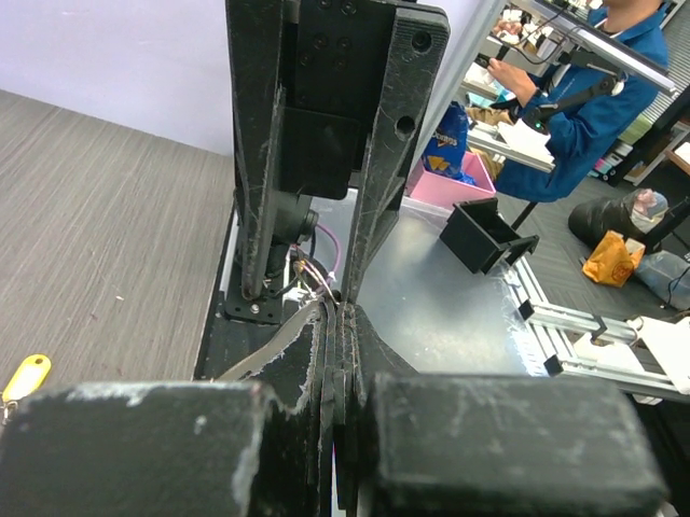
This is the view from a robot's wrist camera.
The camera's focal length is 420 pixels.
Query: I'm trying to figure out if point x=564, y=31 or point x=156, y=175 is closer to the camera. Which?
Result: Point x=156, y=175
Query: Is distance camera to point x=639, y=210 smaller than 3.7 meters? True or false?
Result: True
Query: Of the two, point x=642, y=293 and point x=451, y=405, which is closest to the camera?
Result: Point x=451, y=405
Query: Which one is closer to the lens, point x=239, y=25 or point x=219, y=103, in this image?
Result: Point x=239, y=25
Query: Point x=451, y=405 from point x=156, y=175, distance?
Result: Roughly 0.691 meters
